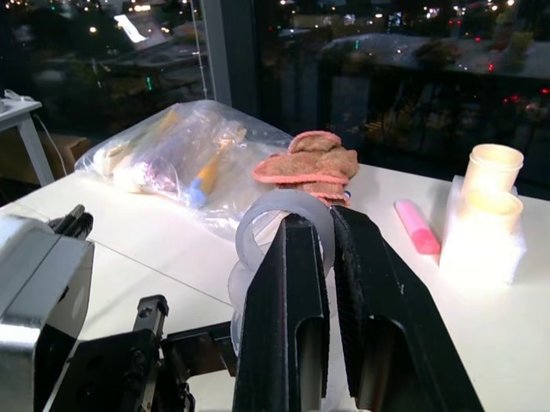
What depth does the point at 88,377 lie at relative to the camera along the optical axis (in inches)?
4.20

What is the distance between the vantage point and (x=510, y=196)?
372mm

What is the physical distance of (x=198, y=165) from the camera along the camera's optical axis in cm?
58.3

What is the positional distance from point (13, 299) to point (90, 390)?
40 millimetres

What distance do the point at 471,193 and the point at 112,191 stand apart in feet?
1.873

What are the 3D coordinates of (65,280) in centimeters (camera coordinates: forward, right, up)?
(9.2, -5.6, -2.1)

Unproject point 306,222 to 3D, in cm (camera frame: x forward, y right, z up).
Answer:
(8.4, 0.8, -0.4)

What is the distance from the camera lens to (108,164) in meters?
0.576

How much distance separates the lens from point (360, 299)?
63 mm

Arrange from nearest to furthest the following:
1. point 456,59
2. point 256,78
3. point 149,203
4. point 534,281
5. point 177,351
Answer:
point 177,351 < point 534,281 < point 149,203 < point 456,59 < point 256,78

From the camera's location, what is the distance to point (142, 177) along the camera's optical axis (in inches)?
22.16

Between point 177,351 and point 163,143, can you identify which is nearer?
point 177,351

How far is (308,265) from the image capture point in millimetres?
67

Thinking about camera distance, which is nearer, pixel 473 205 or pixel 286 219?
pixel 286 219

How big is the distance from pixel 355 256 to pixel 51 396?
9.6 cm

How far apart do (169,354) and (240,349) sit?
0.340 ft

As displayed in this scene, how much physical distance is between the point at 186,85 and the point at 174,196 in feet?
2.156

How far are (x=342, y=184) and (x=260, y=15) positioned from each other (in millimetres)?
668

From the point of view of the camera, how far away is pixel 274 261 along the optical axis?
0.234ft

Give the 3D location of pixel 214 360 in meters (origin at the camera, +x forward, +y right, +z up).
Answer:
(0.154, -0.026, -0.071)

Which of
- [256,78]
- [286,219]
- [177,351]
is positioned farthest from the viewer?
[256,78]

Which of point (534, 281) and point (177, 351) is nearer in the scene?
point (177, 351)

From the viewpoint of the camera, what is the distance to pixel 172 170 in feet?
1.859
